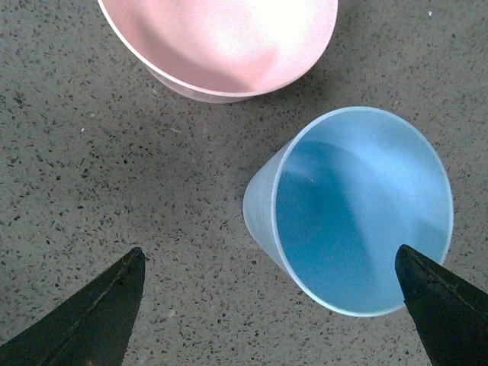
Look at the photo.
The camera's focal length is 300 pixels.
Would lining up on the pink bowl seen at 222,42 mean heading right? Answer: no
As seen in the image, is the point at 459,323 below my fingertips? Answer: Yes.
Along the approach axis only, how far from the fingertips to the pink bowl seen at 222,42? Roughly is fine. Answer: Around 13 cm forward.
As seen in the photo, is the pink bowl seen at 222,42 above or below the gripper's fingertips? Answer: In the photo, the pink bowl seen at 222,42 is above the gripper's fingertips.
